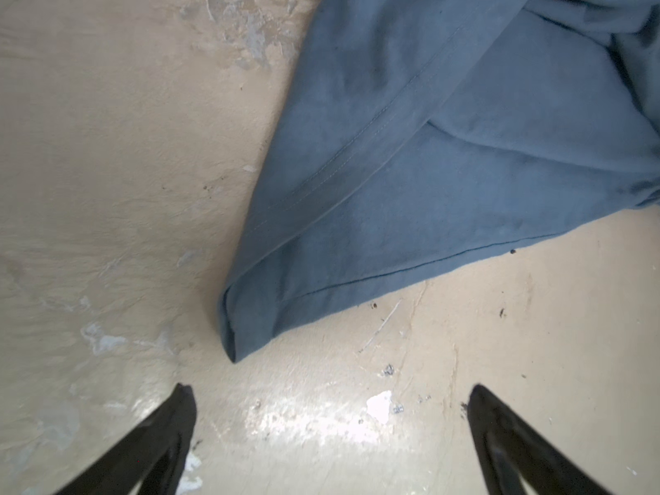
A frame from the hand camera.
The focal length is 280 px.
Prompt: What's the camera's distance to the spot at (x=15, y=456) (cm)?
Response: 11.6 cm

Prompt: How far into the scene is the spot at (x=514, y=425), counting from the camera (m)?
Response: 0.073 m

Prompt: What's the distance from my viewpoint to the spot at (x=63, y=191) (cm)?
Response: 12.2 cm

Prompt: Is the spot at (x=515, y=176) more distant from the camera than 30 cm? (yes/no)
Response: No

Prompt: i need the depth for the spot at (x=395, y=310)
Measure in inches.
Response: 6.7 in

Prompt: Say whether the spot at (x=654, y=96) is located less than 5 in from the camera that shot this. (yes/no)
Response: No

